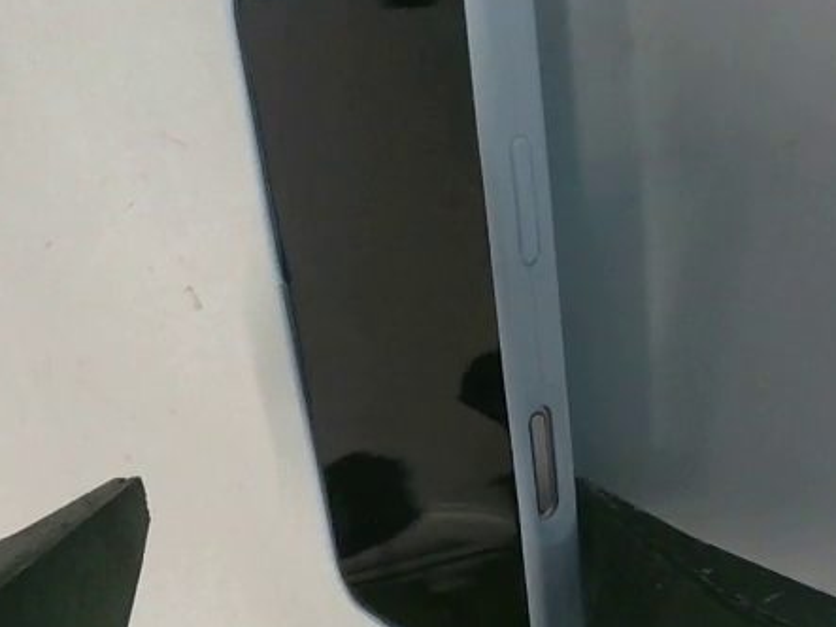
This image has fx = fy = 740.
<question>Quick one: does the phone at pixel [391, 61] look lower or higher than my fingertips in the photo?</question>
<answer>higher</answer>
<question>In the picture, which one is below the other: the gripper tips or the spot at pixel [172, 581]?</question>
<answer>the spot at pixel [172, 581]</answer>
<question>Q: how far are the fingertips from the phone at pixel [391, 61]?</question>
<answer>80 millimetres</answer>
